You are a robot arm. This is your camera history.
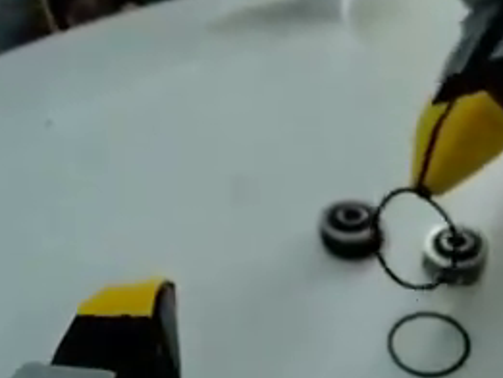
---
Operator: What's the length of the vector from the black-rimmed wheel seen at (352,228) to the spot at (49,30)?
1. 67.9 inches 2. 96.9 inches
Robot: 1
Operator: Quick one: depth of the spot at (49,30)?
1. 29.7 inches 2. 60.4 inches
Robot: 2
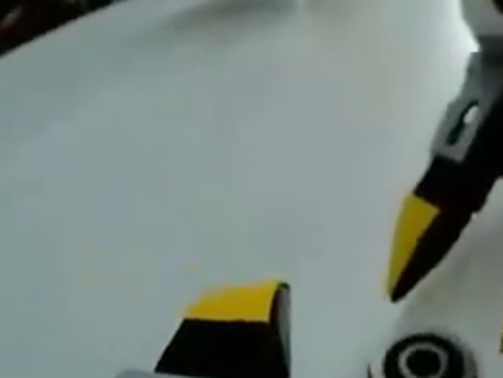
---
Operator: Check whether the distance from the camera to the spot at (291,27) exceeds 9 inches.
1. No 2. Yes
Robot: 2
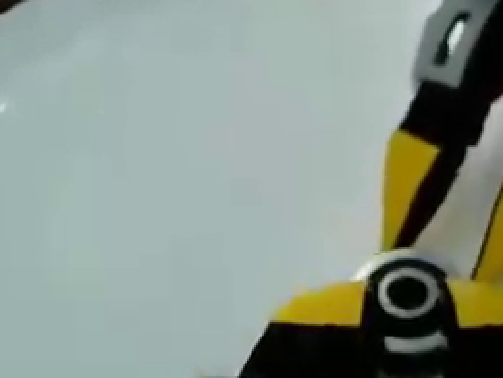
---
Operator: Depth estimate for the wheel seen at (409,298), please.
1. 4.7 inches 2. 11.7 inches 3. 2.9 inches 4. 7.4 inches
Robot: 1
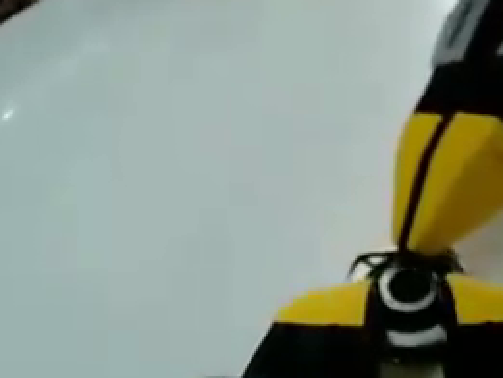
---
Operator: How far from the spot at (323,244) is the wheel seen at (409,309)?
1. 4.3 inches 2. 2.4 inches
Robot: 2
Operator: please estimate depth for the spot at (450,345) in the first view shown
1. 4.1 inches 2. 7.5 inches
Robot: 2
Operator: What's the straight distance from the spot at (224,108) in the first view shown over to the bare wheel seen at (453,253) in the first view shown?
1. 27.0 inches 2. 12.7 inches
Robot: 2
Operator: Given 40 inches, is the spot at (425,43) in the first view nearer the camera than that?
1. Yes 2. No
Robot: 1
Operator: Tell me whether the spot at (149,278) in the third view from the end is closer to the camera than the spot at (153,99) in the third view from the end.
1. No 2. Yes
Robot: 2
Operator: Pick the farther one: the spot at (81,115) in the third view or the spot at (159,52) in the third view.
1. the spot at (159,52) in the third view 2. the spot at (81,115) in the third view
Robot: 1
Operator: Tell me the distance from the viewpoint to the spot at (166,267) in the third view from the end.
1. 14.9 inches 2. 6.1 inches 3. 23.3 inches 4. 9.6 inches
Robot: 4
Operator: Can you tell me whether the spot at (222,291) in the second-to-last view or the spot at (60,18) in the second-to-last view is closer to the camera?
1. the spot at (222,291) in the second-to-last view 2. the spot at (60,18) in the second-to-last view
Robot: 1
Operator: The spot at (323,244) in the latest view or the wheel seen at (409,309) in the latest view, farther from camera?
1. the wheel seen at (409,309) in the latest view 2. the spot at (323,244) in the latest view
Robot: 2
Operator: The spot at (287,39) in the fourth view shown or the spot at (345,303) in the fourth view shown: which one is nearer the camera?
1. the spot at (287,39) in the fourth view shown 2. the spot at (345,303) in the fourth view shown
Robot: 2
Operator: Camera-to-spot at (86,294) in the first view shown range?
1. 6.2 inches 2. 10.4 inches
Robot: 2
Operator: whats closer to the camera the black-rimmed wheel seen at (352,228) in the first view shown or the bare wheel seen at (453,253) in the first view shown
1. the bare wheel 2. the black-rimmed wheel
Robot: 1
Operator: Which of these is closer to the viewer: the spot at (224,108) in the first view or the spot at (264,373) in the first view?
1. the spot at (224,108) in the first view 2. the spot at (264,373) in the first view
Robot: 2
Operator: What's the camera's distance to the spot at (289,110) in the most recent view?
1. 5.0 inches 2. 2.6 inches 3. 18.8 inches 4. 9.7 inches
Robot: 4
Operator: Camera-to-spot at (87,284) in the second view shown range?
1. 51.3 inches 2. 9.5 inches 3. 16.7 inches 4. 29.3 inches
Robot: 2
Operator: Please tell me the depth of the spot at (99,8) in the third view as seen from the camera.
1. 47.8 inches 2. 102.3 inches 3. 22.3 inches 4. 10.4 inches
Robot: 3
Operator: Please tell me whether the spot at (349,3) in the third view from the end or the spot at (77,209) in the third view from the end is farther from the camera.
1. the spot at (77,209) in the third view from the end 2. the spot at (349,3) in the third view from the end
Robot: 2
